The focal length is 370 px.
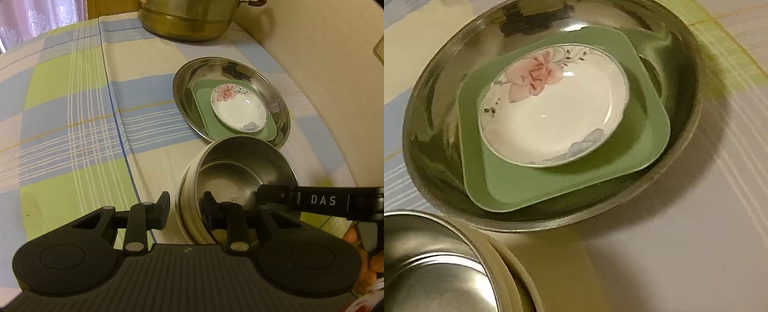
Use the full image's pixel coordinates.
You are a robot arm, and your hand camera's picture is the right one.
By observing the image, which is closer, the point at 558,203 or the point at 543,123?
the point at 558,203

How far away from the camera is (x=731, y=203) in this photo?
216 millimetres

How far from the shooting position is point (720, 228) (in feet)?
0.69

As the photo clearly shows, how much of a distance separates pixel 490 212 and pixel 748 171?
6.48 inches

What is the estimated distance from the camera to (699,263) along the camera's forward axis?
0.20 m

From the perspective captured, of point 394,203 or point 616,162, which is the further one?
point 394,203

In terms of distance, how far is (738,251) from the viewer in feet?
0.66

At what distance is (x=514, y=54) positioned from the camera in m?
0.30

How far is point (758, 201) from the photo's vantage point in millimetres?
213

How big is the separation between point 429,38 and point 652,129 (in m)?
0.27

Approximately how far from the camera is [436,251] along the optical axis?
0.522 ft

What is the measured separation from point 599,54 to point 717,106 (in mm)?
89

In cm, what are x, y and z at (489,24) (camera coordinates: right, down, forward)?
(-6.8, -11.3, 30.2)

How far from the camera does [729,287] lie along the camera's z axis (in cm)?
19.2

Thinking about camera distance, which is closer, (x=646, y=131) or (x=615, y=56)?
(x=646, y=131)

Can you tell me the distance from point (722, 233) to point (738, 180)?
3.6 centimetres

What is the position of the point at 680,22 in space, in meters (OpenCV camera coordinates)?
(0.073, -0.095, 0.248)
